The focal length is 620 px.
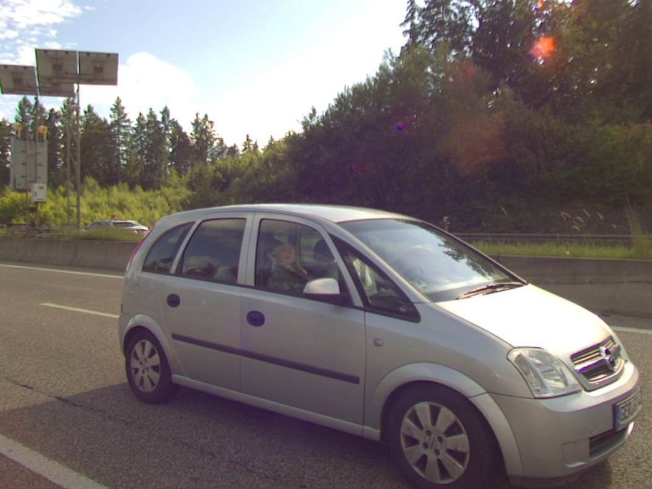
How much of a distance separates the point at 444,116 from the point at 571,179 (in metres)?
7.67

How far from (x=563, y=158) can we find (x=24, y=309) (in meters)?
31.2

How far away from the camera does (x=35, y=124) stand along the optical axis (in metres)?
23.4

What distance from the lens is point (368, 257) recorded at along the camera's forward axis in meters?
5.34

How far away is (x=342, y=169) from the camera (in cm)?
3901

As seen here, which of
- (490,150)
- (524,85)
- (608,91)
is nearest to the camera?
(490,150)

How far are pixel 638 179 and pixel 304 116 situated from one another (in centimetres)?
2004

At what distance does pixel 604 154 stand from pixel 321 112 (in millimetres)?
18767

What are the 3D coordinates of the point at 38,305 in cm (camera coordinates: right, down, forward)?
(-501, 103, 1058)

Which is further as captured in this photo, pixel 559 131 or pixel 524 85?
pixel 524 85

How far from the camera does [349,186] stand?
39151 mm

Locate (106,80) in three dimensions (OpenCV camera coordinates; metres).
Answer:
(-8.04, -5.83, 21.87)

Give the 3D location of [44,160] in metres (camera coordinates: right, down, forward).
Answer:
(-11.24, -3.27, 23.99)

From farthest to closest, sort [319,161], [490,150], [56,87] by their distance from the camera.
[319,161], [490,150], [56,87]

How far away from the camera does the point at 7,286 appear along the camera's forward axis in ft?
45.4

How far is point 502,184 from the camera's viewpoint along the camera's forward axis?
36.1 metres

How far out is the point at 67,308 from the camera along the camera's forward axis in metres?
10.3

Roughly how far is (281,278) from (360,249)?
1.04m

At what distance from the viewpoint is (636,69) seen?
58.0 meters

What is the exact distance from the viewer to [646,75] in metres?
58.3

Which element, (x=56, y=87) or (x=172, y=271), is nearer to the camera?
(x=172, y=271)

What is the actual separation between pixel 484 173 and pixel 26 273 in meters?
25.7

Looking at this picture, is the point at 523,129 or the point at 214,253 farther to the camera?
the point at 523,129
